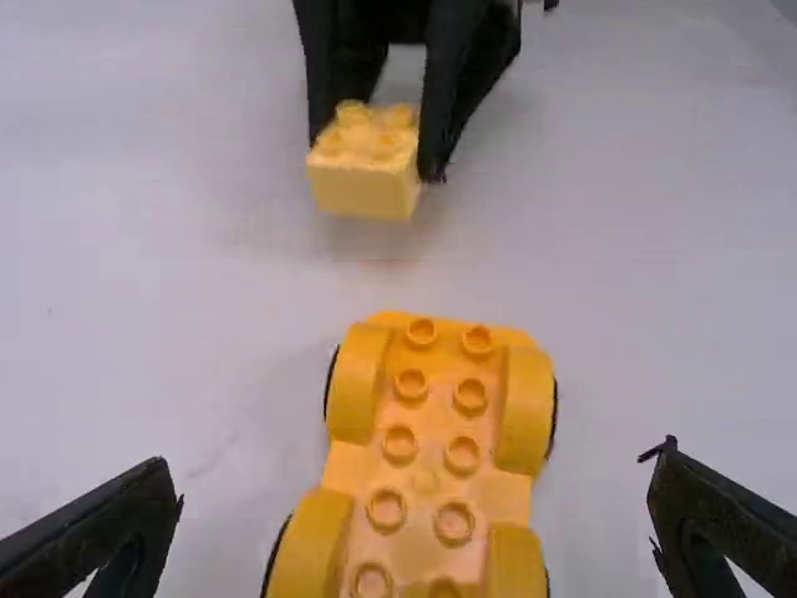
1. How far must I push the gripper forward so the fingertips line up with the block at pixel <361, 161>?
8 cm
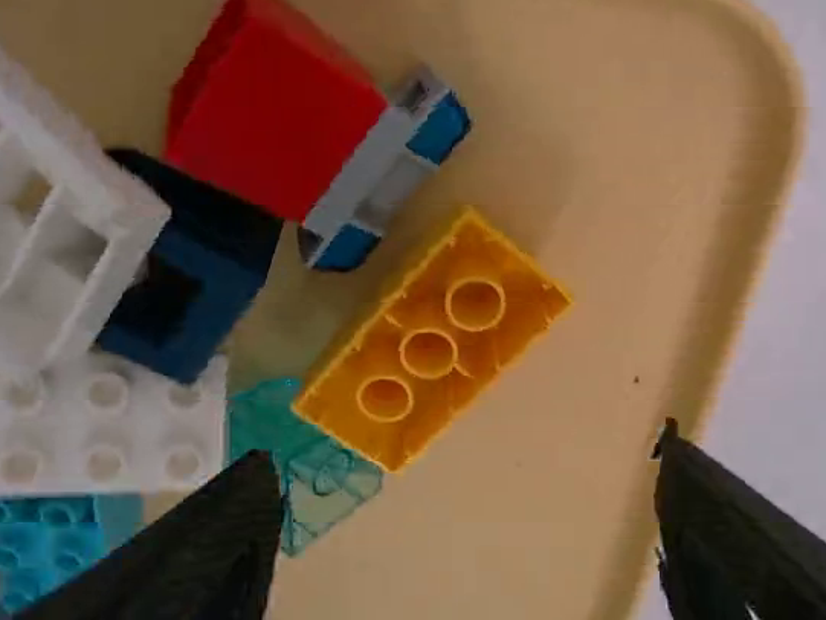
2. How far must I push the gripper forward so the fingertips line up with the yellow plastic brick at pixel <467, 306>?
5 cm
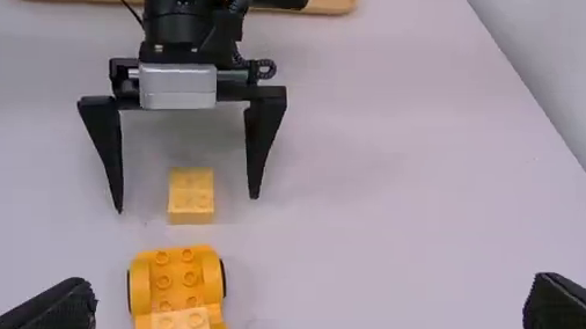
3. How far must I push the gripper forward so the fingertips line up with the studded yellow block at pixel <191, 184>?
22 cm
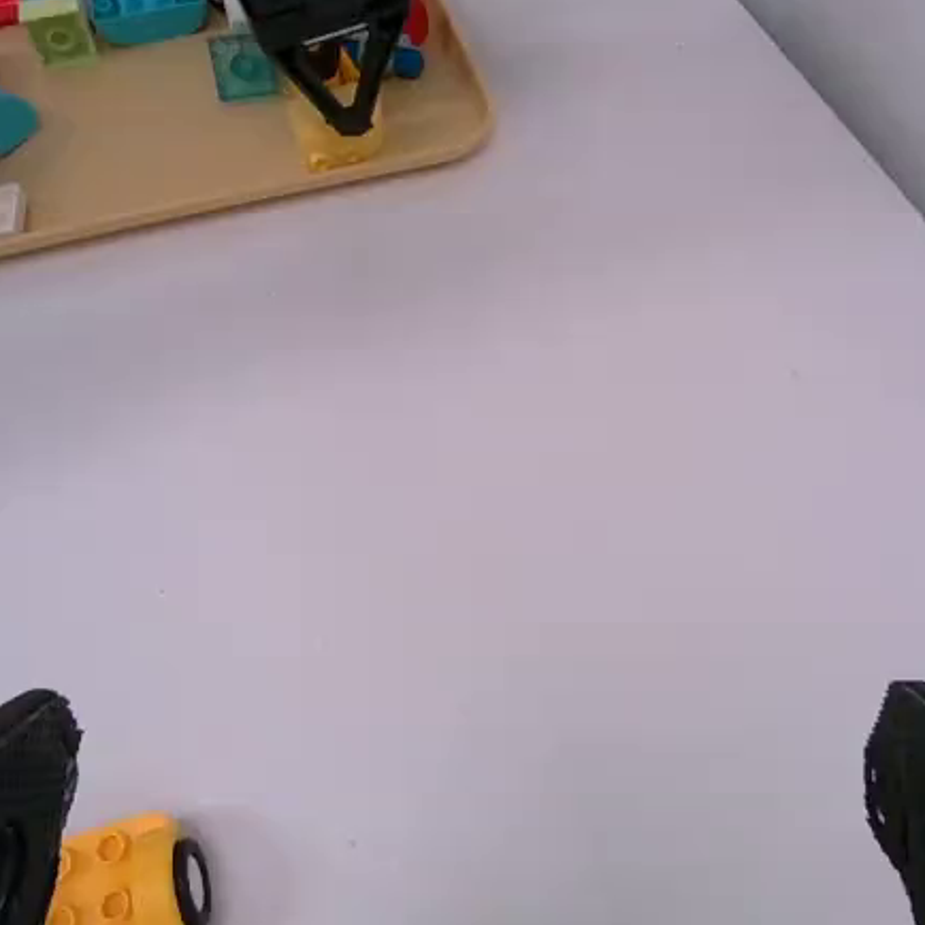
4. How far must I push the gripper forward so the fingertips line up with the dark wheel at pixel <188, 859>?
11 cm
